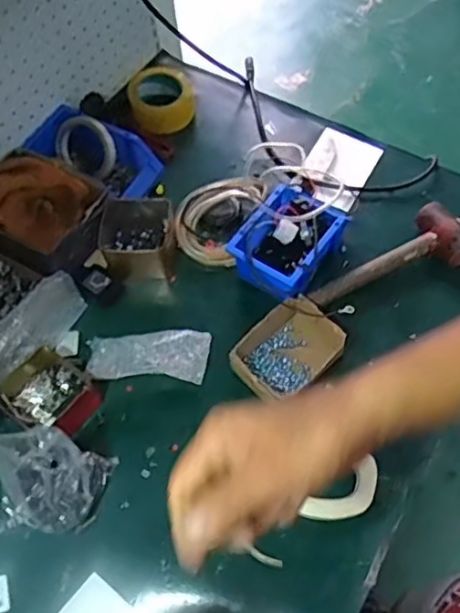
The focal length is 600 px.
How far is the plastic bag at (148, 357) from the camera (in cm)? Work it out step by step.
Edges: (88, 346), (210, 352)
Actual span ~ 16.8 cm
Span in pixels = sqrt((210 - 88)**2 + (352 - 346)**2) = 122 px
Distance = focal length * actual span / span in pixels = 600 * 16.8 / 122 = 82.6 cm
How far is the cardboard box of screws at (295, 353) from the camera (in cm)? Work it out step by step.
Edges: (328, 315), (252, 392)
Actual span ~ 14.7 cm
Span in pixels = sqrt((328 - 252)**2 + (392 - 315)**2) = 108 px
Distance = focal length * actual span / span in pixels = 600 * 14.7 / 108 = 81.7 cm
